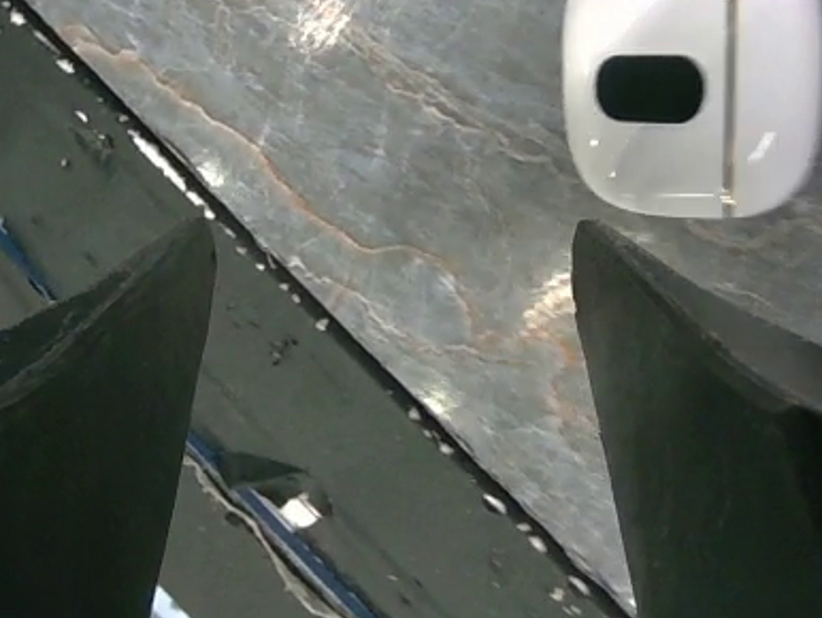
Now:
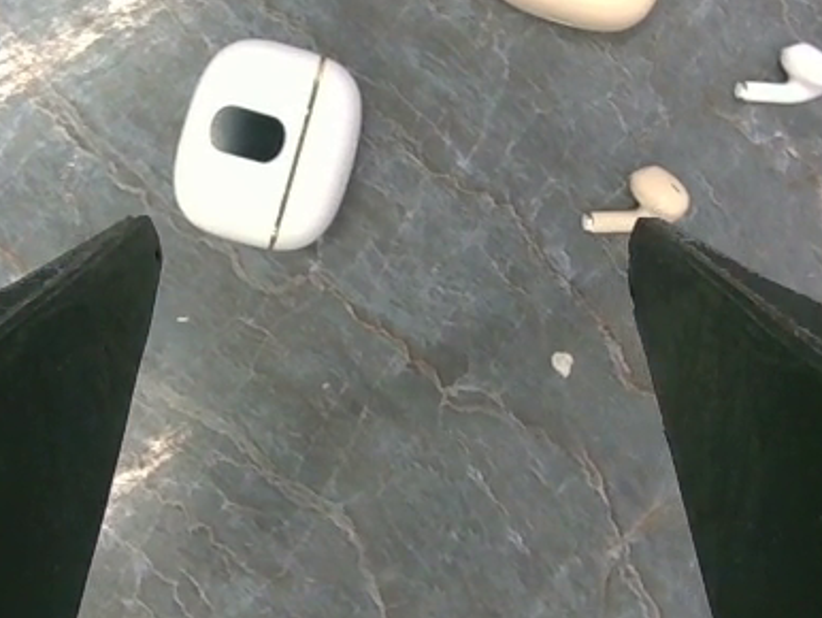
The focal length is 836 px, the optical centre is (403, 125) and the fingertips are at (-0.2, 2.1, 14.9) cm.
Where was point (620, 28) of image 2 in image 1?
out of view
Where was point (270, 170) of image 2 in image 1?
[695, 128]
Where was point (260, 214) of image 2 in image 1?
[699, 188]
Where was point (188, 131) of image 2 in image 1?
[569, 96]
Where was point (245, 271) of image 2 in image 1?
[709, 229]
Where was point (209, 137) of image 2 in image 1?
[599, 103]
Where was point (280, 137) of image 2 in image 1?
[696, 82]
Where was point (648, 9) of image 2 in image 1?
out of view
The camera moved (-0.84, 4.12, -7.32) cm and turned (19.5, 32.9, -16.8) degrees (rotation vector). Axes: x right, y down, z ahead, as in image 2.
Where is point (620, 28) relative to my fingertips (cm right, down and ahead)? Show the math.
Match in image 1: out of view, so can't triangulate
Estimated depth ≈ 24.3 cm
Right of the camera = (x − centre x) × depth / focal length = (620 − 403) × 24.3 / 836 = 6.3 cm
Down from the camera = (y − centre y) × depth / focal length = (28 − 125) × 24.3 / 836 = -2.8 cm
Offset = (right, down, depth) − fingertips = (6.3, -2.8, 24.3) − (-0.2, 2.1, 14.9) = (6.5, -4.9, 9.4) cm
Would the fingertips close on that exact spot? no
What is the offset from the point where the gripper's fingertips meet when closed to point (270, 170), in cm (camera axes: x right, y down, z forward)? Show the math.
Match in image 1: (695, 128)
Lens distortion: small
Without the rotation = (695, 128) rotated by (-19.5, -32.9, 16.8) degrees = (146, 441)
Disparity in y = 441 − 170 = 271 px
Pixels from centre = 441 − 125 = 316 px
Depth = (focal length × move down − pixels from centre × move ahead) / disparity = (836 × 4.12 − 316 × (-7.32)) / 271 = (3444.32 − (-2313.12)) / 271 = 5757.44 / 271 = 21.2 cm
Right of the camera = (x − centre x) × depth / focal length = (270 − 403) × 21.2 / 836 = -3.4 cm
Down from the camera = (y − centre y) × depth / focal length = (170 − 125) × 21.2 / 836 = 1.1 cm
Offset = (right, down, depth) − fingertips = (-3.4, 1.1, 21.2) − (-0.2, 2.1, 14.9) = (-3.2, -1.0, 6.3) cm
Would the fingertips close on that exact spot? no
